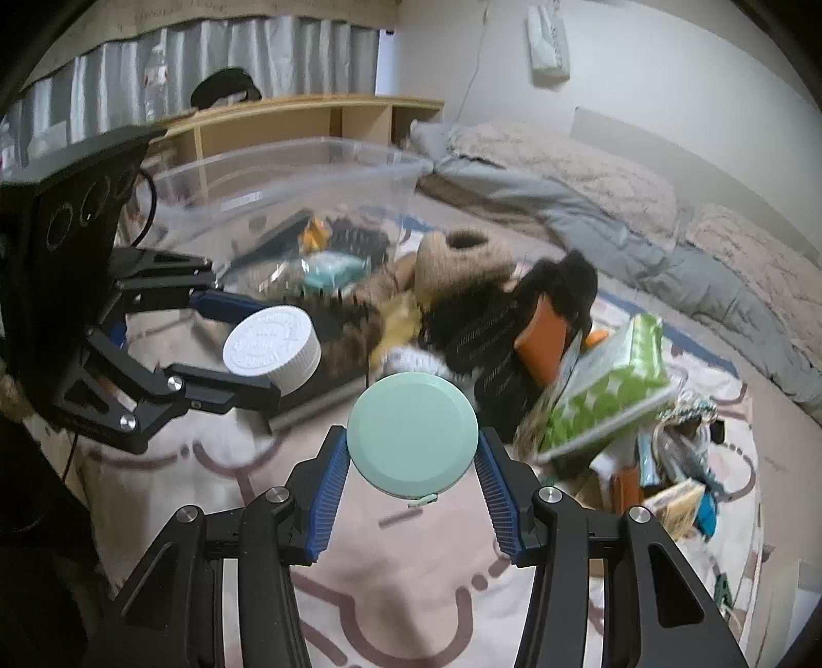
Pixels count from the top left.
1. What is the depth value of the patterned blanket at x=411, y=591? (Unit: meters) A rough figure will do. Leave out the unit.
0.18
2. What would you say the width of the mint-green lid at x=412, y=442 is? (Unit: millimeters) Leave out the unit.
47
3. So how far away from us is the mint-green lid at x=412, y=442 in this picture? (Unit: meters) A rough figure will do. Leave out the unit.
0.11
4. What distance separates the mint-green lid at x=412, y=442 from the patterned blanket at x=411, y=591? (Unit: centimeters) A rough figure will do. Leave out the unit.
15
